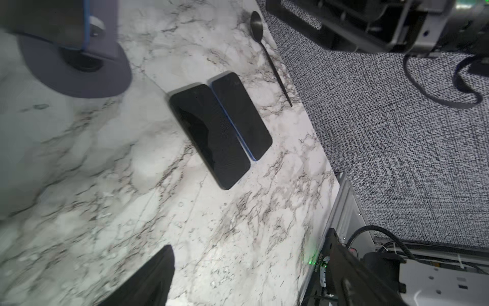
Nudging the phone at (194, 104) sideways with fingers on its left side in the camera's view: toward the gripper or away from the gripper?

toward the gripper

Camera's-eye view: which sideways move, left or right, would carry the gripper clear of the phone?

right

